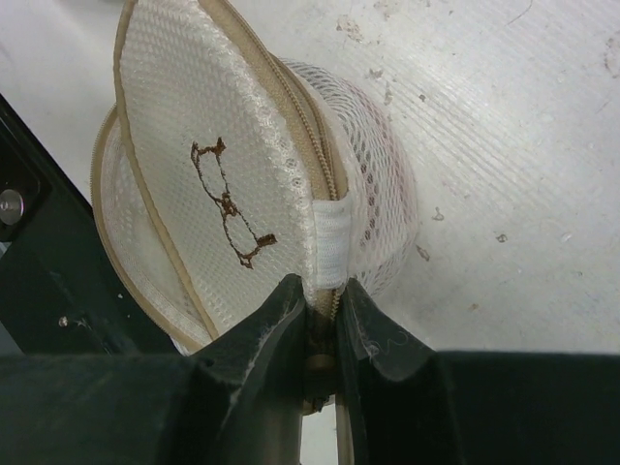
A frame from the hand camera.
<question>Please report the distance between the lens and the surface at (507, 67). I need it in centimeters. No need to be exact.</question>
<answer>23 cm</answer>
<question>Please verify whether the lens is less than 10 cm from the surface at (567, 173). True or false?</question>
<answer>False</answer>
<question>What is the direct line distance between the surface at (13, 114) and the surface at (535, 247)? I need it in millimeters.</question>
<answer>425 mm</answer>
